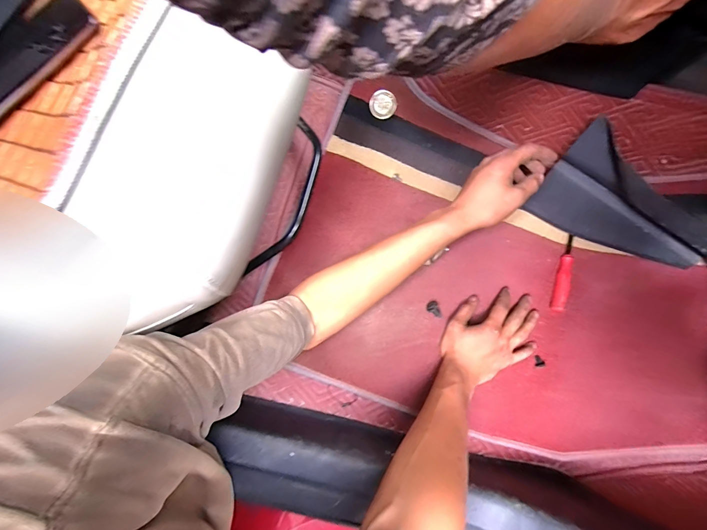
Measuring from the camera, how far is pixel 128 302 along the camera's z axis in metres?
0.38

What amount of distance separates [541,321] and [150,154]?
0.56 meters

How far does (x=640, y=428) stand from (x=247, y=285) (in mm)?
550

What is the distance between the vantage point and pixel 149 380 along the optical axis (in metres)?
0.22

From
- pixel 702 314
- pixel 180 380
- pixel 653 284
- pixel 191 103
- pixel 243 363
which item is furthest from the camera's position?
pixel 653 284

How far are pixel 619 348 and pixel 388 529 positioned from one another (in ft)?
1.31

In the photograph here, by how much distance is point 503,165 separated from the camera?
0.36 metres

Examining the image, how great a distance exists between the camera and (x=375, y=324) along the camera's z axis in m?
0.48

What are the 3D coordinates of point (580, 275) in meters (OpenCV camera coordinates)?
(0.351, 0.017, 0.489)

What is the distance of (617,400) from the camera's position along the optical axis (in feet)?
1.40

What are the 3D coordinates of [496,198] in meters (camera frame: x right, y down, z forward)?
(0.163, -0.076, 0.362)

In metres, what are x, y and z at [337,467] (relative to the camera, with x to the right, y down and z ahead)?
(-0.019, 0.243, 0.380)

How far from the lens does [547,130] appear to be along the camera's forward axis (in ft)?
1.57

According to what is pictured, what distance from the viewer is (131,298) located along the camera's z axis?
15.11 inches

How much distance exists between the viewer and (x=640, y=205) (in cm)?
39.3

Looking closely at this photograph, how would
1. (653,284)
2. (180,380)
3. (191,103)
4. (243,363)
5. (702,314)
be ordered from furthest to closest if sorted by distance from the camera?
(653,284)
(702,314)
(191,103)
(243,363)
(180,380)

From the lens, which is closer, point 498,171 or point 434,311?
point 498,171

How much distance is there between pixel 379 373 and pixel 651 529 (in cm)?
33.8

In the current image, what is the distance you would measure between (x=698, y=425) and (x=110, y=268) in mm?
696

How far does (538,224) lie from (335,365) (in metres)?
0.39

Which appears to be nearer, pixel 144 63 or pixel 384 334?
pixel 144 63

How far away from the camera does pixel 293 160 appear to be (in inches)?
18.12
